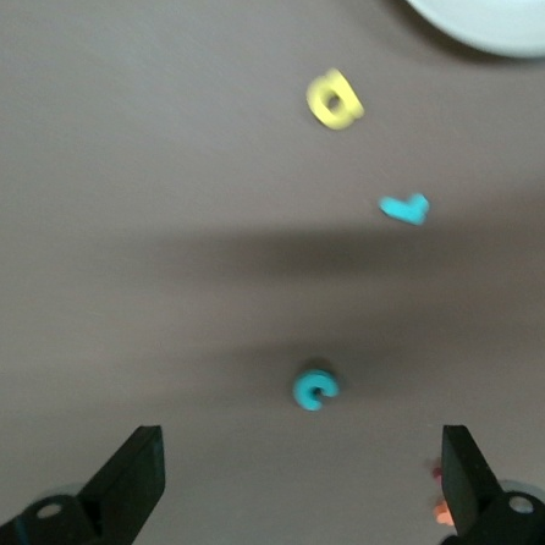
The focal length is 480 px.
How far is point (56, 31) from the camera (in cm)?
24.3
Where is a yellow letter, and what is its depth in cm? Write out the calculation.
Pixel: (331, 86)
Opposite edges: (318, 79), (349, 125)
Apparent size = √((349 − 318)² + (125 − 79)²) = 55 px
True size ≈ 3.1 cm
Depth = focal length × true size ÷ apparent size = 480 × 3.1 ÷ 55 = 27.1 cm
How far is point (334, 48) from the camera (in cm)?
26.6
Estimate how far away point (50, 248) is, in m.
0.266
